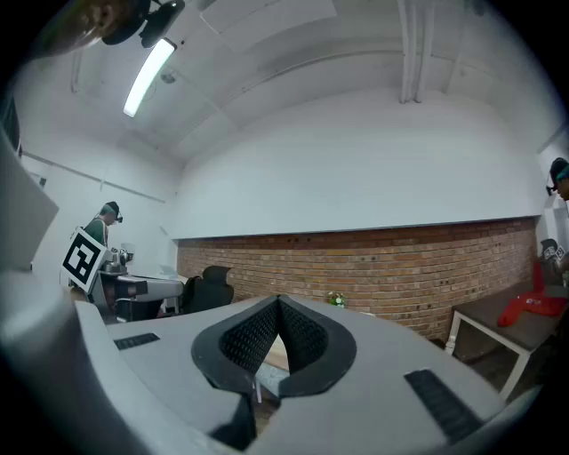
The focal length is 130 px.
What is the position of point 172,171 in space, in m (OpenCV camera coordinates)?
(-2.413, -1.239, 2.307)

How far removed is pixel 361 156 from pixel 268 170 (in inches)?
35.60

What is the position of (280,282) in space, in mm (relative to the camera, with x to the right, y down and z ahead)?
(-23, 525, 1242)

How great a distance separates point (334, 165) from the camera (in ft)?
3.48

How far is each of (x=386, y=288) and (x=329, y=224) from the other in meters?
0.69

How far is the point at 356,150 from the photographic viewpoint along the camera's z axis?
997 millimetres

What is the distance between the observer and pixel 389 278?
2.792ft

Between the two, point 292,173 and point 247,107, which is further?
point 247,107

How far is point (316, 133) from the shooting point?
47.13 inches

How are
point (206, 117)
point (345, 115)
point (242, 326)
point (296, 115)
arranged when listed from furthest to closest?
point (206, 117), point (296, 115), point (345, 115), point (242, 326)

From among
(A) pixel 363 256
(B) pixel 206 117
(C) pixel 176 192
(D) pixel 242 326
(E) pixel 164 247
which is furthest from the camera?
(C) pixel 176 192

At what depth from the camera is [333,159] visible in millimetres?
1073

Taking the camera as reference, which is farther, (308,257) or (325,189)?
(308,257)

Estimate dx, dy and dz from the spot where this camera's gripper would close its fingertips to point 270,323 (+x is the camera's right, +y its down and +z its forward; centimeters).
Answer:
(-0.3, 2.3, -1.4)

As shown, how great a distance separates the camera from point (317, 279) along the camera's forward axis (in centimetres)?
110.1

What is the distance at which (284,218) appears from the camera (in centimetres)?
118.1

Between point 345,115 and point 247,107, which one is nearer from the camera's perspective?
point 345,115

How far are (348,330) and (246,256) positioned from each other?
150.8 centimetres

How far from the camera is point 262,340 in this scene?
0.265 ft

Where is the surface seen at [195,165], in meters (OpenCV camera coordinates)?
(-1.723, -1.222, 2.229)

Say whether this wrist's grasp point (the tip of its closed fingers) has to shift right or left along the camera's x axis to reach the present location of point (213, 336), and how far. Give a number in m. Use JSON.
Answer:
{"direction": "left", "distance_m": 0.026}

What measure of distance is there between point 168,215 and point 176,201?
0.34 m

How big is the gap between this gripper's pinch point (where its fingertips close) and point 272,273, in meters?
1.26

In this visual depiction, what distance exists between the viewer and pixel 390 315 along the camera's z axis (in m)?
0.78

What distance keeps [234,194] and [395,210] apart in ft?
5.23

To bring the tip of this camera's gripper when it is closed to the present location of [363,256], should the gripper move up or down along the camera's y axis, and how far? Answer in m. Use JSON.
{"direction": "down", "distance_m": 0.177}

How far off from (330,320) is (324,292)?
3.774 ft
